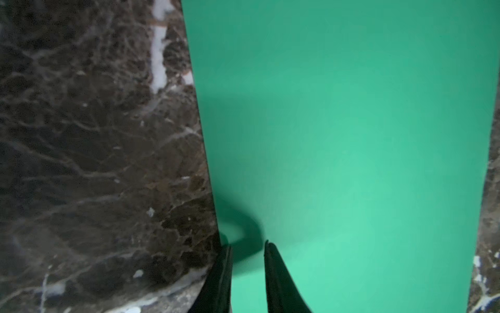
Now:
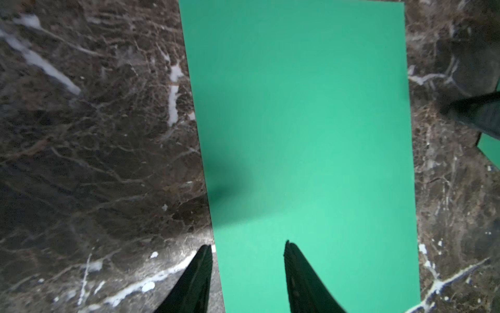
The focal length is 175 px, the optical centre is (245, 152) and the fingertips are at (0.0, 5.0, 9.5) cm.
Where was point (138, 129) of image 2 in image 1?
[105, 96]
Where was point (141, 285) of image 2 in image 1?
[123, 310]
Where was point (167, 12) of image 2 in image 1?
out of view
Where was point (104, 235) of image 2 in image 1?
[64, 250]
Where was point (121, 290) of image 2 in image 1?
out of view
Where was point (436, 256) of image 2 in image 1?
[489, 270]
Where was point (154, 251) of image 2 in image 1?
[138, 269]
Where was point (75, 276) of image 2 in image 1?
[27, 303]
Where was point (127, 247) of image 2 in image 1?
[100, 265]
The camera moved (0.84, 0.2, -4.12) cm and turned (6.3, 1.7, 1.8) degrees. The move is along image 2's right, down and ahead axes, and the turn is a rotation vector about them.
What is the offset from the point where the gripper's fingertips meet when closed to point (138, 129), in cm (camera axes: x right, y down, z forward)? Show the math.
Match in image 1: (105, 96)
Lens distortion: small
With the camera's turn undone = (105, 96) rotated by (-6.3, -1.7, -1.8) degrees = (99, 120)
Parallax in x = 99 − 138 = -39 px
Pixels from centre = 99 − 245 = -146 px
Depth = (focal length × move right − pixels from centre × move ahead) / parallax = (175 × 0.84 − (-146) × (-4.12)) / (-39) = (147 − 601.52) / (-39) = -454.52 / (-39) = 11.7 cm
Right of the camera = (x − centre x) × depth / focal length = (138 − 245) × 11.7 / 175 = -7.2 cm
Down from the camera = (y − centre y) × depth / focal length = (129 − 152) × 11.7 / 175 = -1.5 cm
Offset = (right, down, depth) − fingertips = (-7.2, -1.5, 11.7) − (0.0, 5.0, 9.5) = (-7.2, -6.5, 2.2) cm
Would the fingertips close on that exact spot? no
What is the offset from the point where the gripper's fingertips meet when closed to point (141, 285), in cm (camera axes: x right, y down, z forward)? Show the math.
Match in image 1: (123, 310)
Lens distortion: small
With the camera's turn undone = (123, 310) rotated by (-6.3, -1.7, -1.8) degrees = (106, 358)
Parallax in y = 358 − 285 = 73 px
Pixels from centre = 358 − 152 = 206 px
Depth = (focal length × move down − pixels from centre × move ahead) / parallax = (175 × 0.2 − 206 × (-4.12)) / 73 = (35 − (-848.72)) / 73 = 883.72 / 73 = 12.1 cm
Right of the camera ≈ -7.2 cm
Down from the camera ≈ 8.6 cm
Offset = (right, down, depth) − fingertips = (-7.2, 8.6, 12.1) − (0.0, 5.0, 9.5) = (-7.2, 3.6, 2.6) cm
Would the fingertips close on that exact spot? no
